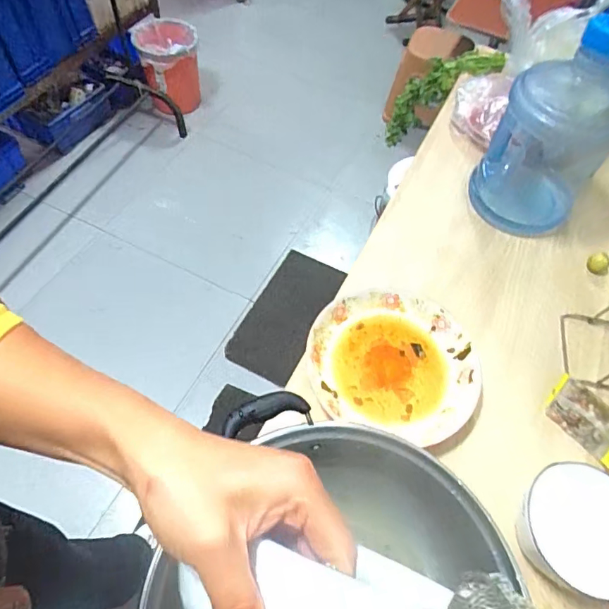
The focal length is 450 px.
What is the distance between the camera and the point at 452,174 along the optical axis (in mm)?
758

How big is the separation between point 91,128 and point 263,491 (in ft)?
6.253

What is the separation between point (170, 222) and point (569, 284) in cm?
134.2

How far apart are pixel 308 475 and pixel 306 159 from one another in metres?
1.763

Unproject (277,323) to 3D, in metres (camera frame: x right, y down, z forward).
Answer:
(-0.084, 0.058, 1.409)

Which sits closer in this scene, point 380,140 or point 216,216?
point 216,216

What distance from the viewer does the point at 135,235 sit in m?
1.606

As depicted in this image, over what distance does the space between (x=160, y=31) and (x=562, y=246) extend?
1.795 meters

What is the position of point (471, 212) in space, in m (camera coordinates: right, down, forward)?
(0.263, -0.144, 0.712)

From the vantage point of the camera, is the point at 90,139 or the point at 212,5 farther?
the point at 212,5

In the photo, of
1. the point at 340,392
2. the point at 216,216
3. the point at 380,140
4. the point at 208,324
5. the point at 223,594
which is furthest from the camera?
the point at 380,140

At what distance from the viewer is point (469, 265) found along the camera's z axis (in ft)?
2.113

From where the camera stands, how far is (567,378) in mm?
568

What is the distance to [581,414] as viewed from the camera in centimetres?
53.3

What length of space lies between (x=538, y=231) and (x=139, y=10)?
69.25 inches

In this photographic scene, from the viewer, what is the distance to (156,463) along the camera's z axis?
0.656 ft

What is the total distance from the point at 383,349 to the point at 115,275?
1243 mm

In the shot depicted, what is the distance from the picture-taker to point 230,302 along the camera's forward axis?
1.459 meters

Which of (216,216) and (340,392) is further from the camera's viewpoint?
(216,216)

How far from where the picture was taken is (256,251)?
1.548 metres

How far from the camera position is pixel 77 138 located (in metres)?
1.721

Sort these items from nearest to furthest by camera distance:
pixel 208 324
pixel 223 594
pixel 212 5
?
1. pixel 223 594
2. pixel 208 324
3. pixel 212 5

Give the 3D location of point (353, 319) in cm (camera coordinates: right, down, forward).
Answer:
(6.2, 1.9, 57.9)
